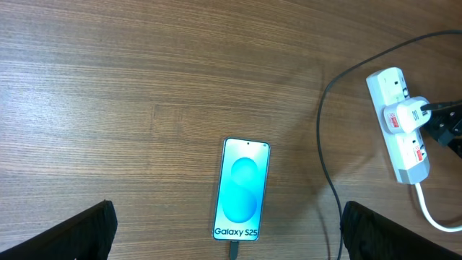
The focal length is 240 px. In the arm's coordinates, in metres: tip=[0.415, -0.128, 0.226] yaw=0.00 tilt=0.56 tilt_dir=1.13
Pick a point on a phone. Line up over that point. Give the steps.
Phone: at (246, 154)
Spot straight below the gripper: (185, 162)
Error right in the image ≈ 0.087 m
Error up in the image ≈ 0.012 m
Image right, in the arm's axes = (cos(yaw), sin(yaw)) = (cos(0.00), sin(0.00)) = (1.000, 0.000)
Image up, in the arm's axes = (-sin(yaw), cos(yaw)) = (0.000, 1.000)
Move = error right * image right + error up * image up = 0.087 * (1.000, 0.000) + 0.012 * (0.000, 1.000) = (0.087, 0.012) m
New position = tip + move = (0.415, -0.128) + (0.087, 0.012) = (0.502, -0.116) m
Length of the move = sqrt(0.087^2 + 0.012^2) = 0.088 m
Lined up before the move (within 0.02 m)? 0.088 >= 0.02, so no
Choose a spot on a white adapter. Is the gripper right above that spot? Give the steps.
White adapter: at (401, 118)
Spot straight below the gripper: (185, 162)
Error right in the image ≈ 0.328 m
Error up in the image ≈ 0.069 m
Image right, in the arm's axes = (cos(yaw), sin(yaw)) = (cos(0.00), sin(0.00)) = (1.000, 0.000)
Image up, in the arm's axes = (-sin(yaw), cos(yaw)) = (0.000, 1.000)
Move = error right * image right + error up * image up = 0.328 * (1.000, 0.000) + 0.069 * (0.000, 1.000) = (0.328, 0.069) m
New position = tip + move = (0.415, -0.128) + (0.328, 0.069) = (0.743, -0.059) m
Length of the move = sqrt(0.328^2 + 0.069^2) = 0.335 m
Lined up (within 0.02 m)? 0.335 >= 0.02, so no
